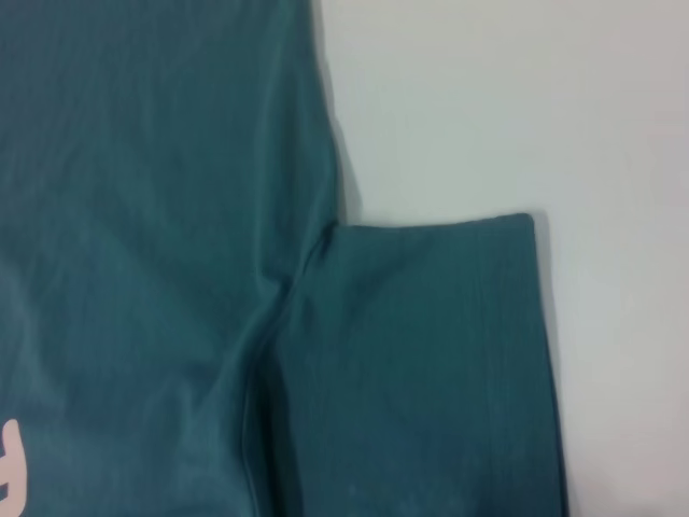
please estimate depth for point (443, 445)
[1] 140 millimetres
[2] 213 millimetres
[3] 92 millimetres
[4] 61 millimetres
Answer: 2
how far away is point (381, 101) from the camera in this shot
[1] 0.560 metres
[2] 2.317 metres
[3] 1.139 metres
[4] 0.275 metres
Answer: 4
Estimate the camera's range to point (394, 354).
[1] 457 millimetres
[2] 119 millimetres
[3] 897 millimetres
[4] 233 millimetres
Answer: 4
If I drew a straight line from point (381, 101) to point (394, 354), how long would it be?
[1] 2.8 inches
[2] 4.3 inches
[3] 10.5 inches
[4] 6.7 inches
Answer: 2
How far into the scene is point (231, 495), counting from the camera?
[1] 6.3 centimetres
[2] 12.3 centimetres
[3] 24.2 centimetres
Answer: 3
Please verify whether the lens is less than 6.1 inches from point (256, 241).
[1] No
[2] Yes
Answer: 1
